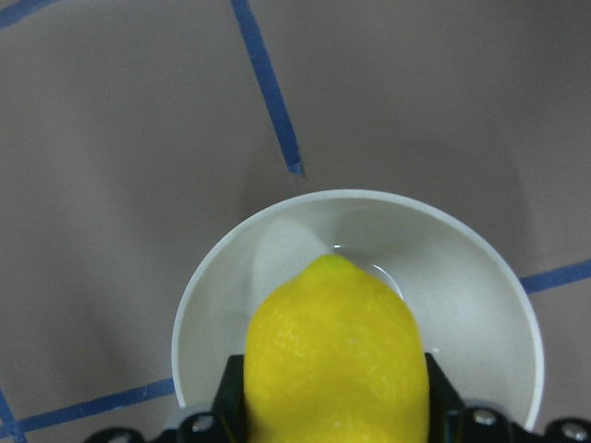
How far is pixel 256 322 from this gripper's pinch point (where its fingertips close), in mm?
38

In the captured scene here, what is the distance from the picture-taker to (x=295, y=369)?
12.7 centimetres

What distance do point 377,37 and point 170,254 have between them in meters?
0.166

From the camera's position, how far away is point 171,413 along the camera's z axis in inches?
10.70

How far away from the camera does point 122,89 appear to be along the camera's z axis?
0.242 meters

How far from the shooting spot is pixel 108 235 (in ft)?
0.845

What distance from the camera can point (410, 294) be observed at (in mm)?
240

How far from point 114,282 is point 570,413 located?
0.906 feet

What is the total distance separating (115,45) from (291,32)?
9.9 cm

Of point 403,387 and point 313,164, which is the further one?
point 313,164

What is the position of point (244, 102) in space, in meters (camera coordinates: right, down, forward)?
(-0.029, -0.065, 0.235)

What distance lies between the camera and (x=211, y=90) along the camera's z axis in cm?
23.6

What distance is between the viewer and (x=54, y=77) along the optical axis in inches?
9.68

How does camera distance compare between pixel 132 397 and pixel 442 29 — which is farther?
pixel 132 397

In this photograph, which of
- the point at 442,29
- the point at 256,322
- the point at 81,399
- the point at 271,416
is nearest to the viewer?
the point at 271,416

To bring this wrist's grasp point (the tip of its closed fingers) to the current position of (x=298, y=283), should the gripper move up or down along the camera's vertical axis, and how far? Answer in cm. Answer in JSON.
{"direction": "up", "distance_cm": 3.7}

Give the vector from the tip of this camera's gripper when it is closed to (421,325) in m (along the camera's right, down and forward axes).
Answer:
(0.058, 0.001, 0.080)

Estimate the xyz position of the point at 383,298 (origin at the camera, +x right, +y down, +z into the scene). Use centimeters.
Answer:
(2.8, 2.5, 14.1)

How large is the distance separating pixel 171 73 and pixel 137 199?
0.075 m

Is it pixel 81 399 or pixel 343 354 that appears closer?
pixel 343 354

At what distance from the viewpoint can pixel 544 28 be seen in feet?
0.692

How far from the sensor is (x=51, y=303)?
27.0cm

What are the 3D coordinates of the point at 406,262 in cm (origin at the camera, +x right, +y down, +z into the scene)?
(6.0, 2.3, 23.7)

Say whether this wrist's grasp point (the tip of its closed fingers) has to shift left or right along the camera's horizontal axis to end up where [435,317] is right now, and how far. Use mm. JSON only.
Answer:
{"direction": "right", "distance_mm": 65}

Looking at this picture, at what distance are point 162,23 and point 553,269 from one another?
0.249m

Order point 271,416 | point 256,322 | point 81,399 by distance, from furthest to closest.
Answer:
1. point 81,399
2. point 256,322
3. point 271,416
